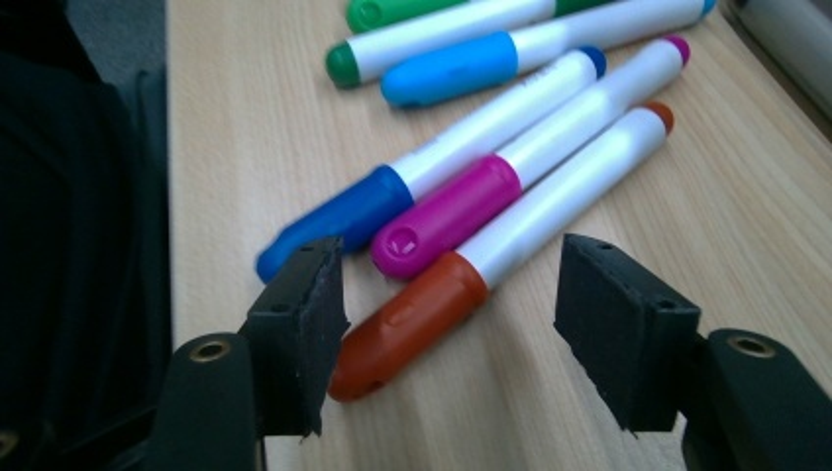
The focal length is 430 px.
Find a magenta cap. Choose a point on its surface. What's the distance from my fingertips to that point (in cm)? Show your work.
Where the fingertips would meet: at (448, 260), depth: about 11.2 cm
Magenta cap: at (438, 224), depth: about 11.8 cm
Ahead = object depth - fingertip depth = 11.8 - 11.2 = 0.6 cm
Right of the fingertips: about -0.2 cm
Down from the fingertips: about -1.0 cm
Distance = sqrt(ahead^2 + right^2 + down^2) = sqrt(0.6^2 + (-0.2)^2 + (-1.0)^2) = 1.2 cm
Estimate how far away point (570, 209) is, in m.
0.125
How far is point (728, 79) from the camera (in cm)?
16.1
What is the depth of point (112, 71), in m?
1.037
